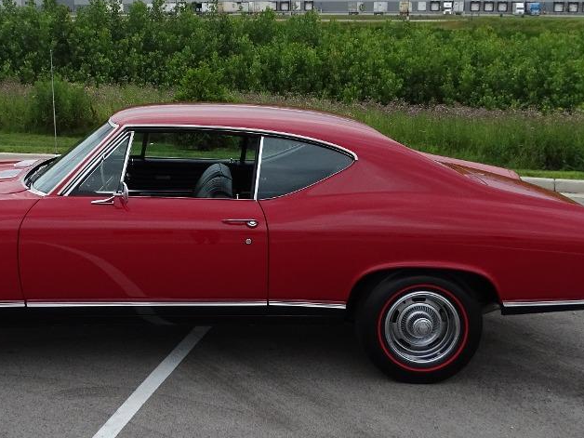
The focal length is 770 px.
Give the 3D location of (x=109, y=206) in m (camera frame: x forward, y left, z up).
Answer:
(4.27, 1.02, 0.06)

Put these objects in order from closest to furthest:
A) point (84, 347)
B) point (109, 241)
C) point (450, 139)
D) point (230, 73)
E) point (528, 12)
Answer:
point (109, 241), point (84, 347), point (450, 139), point (230, 73), point (528, 12)

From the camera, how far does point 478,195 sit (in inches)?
182

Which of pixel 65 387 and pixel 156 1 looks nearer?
pixel 65 387

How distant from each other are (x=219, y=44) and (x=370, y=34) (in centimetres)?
621

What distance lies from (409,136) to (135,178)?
910 centimetres

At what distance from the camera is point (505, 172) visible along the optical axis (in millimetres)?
5698

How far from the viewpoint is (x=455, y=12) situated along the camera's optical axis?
71525 millimetres

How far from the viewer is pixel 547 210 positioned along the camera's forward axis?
182 inches

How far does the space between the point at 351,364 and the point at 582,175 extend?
25.5 feet

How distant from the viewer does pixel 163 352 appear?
16.1 ft

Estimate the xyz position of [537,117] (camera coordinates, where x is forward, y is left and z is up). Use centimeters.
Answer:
(1431, -430, 183)

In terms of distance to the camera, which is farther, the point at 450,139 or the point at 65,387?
the point at 450,139

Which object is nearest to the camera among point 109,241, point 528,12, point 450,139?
point 109,241

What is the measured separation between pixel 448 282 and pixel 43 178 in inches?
95.5

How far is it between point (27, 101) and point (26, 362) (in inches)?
493

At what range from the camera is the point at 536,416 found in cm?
445

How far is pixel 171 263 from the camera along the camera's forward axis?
14.1 feet

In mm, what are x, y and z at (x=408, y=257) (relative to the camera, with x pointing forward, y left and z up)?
(4421, -629, -201)

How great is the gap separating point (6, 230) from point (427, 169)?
7.94ft

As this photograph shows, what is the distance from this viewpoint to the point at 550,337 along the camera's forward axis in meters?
5.62

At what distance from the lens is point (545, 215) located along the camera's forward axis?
181 inches

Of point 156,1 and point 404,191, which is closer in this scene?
point 404,191
